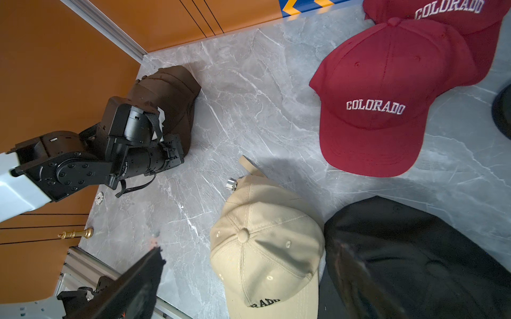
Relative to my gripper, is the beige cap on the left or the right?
right
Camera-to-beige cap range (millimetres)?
235
